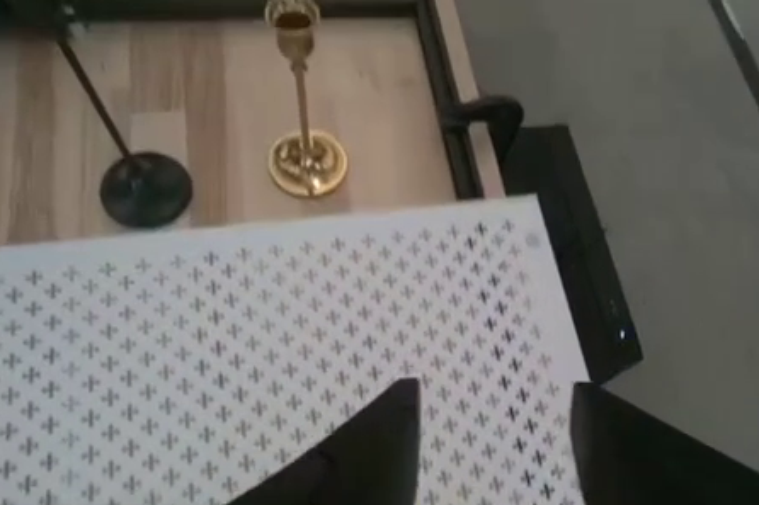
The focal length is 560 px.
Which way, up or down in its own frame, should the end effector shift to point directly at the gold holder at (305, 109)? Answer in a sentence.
To aim directly at the gold holder at (305, 109), the end effector must shift, in its own frame, up.

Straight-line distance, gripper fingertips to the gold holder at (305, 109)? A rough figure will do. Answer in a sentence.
The distance separating the gold holder at (305, 109) from the fingertips is 36 centimetres.

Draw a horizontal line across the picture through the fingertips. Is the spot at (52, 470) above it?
No.

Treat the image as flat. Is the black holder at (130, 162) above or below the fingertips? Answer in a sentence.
In the image, the black holder at (130, 162) is above the fingertips.

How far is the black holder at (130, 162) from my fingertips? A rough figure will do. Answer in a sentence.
The distance from the fingertips to the black holder at (130, 162) is 43 centimetres.

